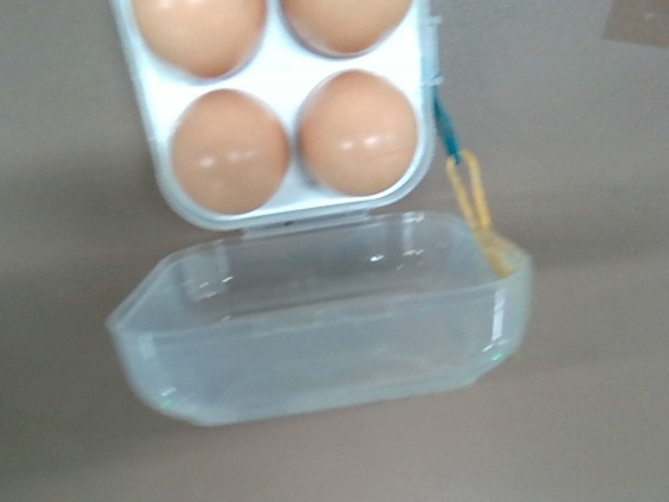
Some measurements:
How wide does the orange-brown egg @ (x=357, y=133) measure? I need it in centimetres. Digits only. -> 4.0
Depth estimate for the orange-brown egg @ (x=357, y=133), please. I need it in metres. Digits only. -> 0.175
